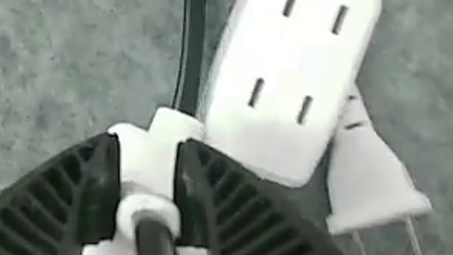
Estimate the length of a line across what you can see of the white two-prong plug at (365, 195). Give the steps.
Real size ≈ 2.2 cm
Edge pixels: (327, 221), (406, 170)
Size in the image = √((406 − 327)² + (221 − 170)²) = 94 px
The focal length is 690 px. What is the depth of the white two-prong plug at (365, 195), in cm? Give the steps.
Distance from the camera = focal length × real size / size in the image = 690 × 2.2 / 94 = 16.1 cm
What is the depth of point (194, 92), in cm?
17.4
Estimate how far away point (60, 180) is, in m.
0.117
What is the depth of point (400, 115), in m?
0.183
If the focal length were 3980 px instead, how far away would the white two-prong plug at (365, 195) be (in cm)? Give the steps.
Distance from the camera = focal length × real size / size in the image = 3980 × 2.2 / 94 = 93.1 cm
